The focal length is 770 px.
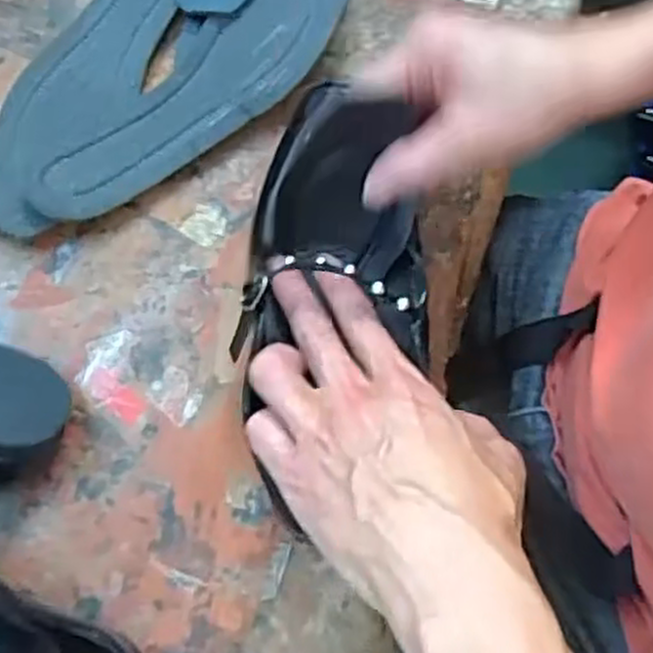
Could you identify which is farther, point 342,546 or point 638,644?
point 638,644

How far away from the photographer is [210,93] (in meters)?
0.444

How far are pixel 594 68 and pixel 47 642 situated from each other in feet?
1.129

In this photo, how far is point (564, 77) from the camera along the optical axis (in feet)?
1.142

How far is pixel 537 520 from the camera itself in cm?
46.1

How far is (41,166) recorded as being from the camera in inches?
16.87

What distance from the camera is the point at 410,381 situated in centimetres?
37.2

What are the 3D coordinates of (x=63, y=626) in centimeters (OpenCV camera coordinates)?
(-11.3, 12.2, 36.5)

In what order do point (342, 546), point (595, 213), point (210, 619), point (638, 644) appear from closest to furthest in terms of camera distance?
point (342, 546), point (210, 619), point (638, 644), point (595, 213)

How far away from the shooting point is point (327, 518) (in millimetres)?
352

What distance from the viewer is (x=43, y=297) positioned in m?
0.427

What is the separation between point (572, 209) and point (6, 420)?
0.402m

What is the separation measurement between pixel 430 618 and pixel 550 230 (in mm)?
325

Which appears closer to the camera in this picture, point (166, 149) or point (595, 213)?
point (166, 149)

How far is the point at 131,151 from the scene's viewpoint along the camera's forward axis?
0.437 meters

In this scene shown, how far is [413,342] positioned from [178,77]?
21.6cm

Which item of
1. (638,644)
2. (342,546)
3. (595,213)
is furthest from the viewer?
(595,213)

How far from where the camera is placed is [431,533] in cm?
32.6

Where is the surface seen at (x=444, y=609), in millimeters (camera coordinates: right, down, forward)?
(43, 98, 312)

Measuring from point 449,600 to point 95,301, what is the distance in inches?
9.29

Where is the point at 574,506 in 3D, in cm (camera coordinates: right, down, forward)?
(14.3, 9.7, 48.1)

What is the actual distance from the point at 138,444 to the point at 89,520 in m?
0.040
